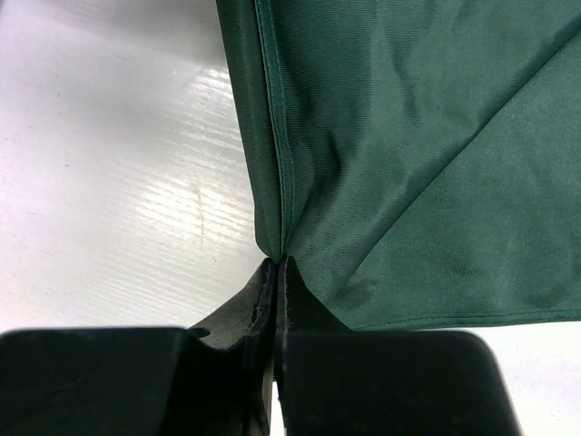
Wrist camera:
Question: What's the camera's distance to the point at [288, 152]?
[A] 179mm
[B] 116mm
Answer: [A]

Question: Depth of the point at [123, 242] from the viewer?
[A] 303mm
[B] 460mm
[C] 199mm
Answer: [C]

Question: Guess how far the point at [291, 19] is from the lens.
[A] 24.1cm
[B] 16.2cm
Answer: [B]

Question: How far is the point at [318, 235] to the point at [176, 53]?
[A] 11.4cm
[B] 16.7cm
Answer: [A]

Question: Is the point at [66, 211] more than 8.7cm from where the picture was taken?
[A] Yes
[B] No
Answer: [A]

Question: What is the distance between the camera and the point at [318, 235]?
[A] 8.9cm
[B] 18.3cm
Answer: [B]

